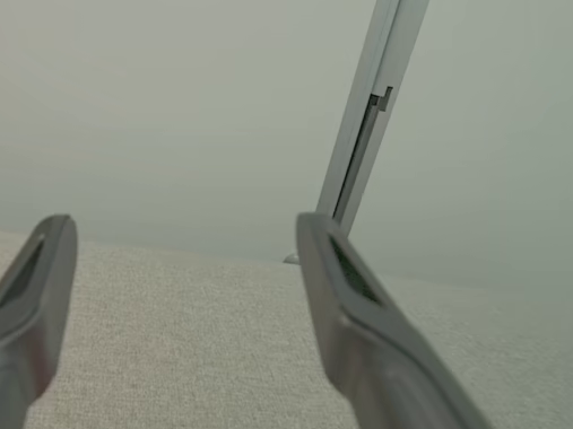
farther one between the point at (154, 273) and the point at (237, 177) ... the point at (237, 177)
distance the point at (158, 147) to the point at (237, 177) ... 4.6 inches
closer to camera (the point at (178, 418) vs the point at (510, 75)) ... the point at (178, 418)
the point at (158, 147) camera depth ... 28.1 inches
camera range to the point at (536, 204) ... 35.4 inches
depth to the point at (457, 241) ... 35.4 inches
